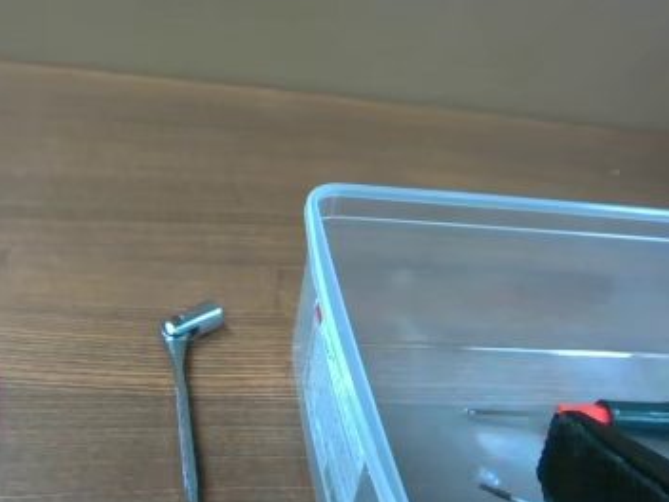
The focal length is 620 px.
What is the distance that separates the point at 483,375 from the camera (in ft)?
1.168

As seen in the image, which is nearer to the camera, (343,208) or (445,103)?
(343,208)

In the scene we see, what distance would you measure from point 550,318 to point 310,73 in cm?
35.6

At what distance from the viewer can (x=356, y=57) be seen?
610 millimetres

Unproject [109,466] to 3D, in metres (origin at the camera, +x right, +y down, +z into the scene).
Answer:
(-0.097, 0.092, 0.258)

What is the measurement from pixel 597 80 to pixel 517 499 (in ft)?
1.701

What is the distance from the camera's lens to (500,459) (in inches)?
12.37

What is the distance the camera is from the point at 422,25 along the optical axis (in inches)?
23.69

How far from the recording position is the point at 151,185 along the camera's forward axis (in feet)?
1.418

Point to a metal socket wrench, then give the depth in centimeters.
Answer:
(187, 415), 28.5 centimeters

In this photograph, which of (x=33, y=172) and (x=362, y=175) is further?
(x=362, y=175)

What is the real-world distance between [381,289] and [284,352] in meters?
0.062

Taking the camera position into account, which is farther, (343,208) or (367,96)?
(367,96)

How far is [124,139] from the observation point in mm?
472

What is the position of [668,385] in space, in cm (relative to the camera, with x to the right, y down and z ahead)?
(19.2, 7.7, 38.8)

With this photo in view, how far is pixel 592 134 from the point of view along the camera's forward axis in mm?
689

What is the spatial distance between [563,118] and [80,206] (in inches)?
20.91

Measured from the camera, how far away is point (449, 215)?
0.308 meters
